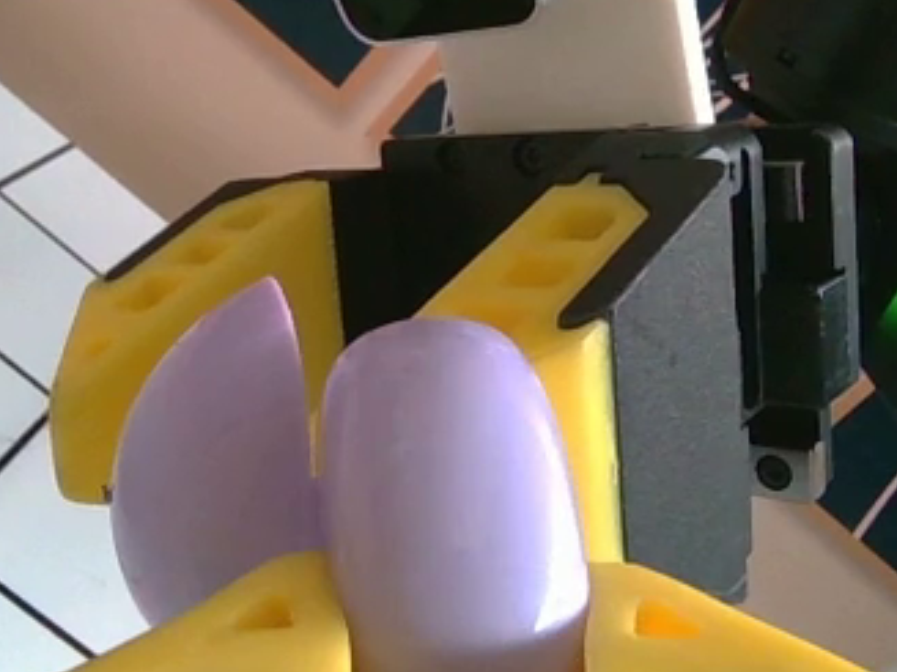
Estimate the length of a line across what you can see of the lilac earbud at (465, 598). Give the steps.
True span: about 1.7 cm
Edge pixels: (348, 611), (585, 586)
Span in the image = sqrt((585 - 348)^2 + (611 - 586)^2) = 238 px
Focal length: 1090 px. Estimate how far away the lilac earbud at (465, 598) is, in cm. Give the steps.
Depth = focal length * true span / span in the image = 1090 * 1.7 / 238 = 7.8 cm
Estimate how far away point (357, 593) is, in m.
0.078
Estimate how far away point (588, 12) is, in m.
0.180
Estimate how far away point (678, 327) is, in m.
0.132
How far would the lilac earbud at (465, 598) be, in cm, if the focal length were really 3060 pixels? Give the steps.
Depth = focal length * true span / span in the image = 3060 * 1.7 / 238 = 21.9 cm
